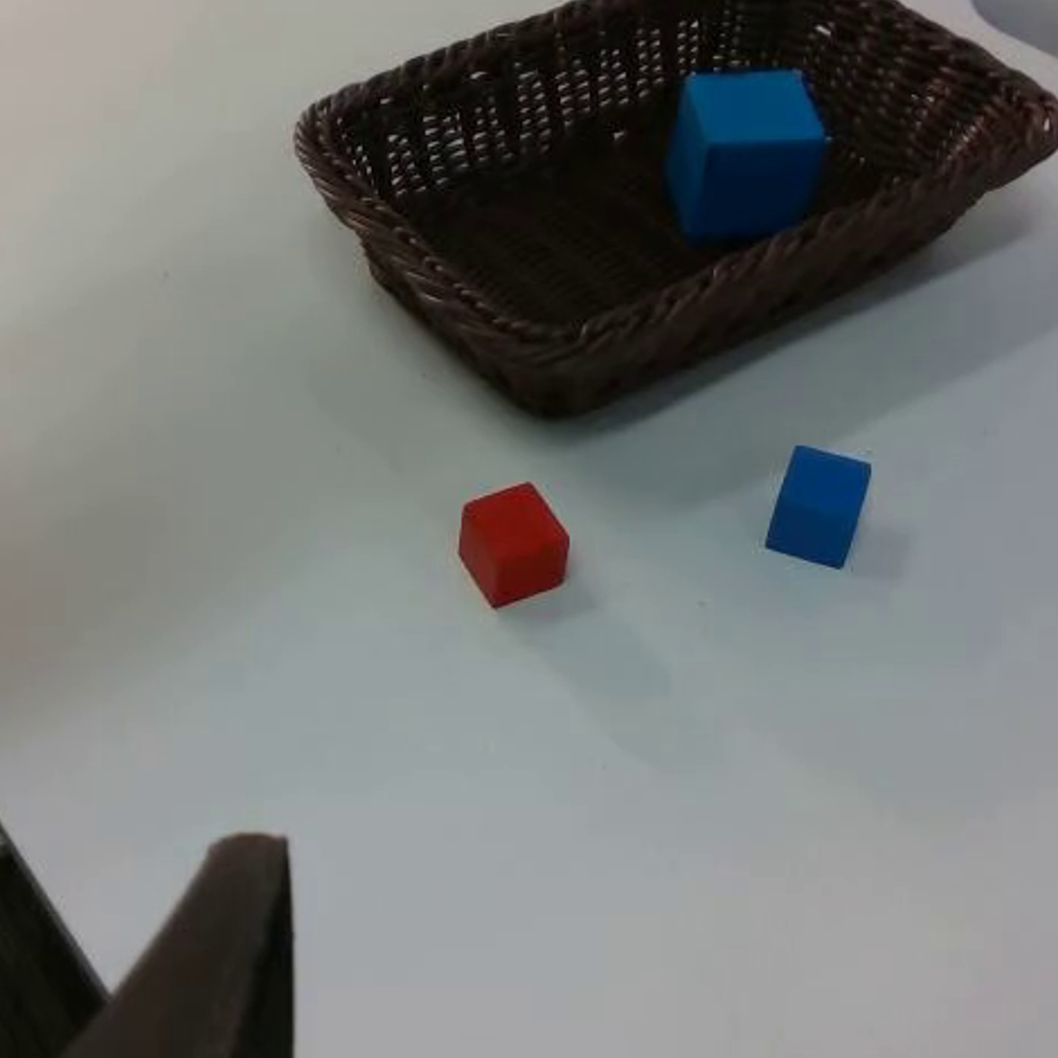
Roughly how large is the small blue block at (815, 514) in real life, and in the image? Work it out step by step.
Actual span: about 3.8 cm
Edges: (803, 557), (833, 455)
Span in the image = sqrt((833 - 803)^2 + (557 - 455)^2) = 106 px
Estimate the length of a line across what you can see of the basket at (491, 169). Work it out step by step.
Actual span: about 28.0 cm
Edges: (386, 285), (952, 33)
Span in the image = sqrt((952 - 386)^2 + (285 - 33)^2) = 620 px
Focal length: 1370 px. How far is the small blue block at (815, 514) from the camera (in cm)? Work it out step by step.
Distance from the camera = focal length * actual span / span in the image = 1370 * 3.8 / 106 = 49.1 cm
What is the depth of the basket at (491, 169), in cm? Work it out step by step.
Distance from the camera = focal length * actual span / span in the image = 1370 * 28.0 / 620 = 61.9 cm
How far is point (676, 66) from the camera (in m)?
0.67
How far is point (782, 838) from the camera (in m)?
0.43
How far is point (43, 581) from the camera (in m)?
0.51
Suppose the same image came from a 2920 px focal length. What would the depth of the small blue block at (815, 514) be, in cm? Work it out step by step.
Distance from the camera = focal length * actual span / span in the image = 2920 * 3.8 / 106 = 104.7 cm
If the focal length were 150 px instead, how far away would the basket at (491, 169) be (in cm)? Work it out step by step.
Distance from the camera = focal length * actual span / span in the image = 150 * 28.0 / 620 = 6.8 cm
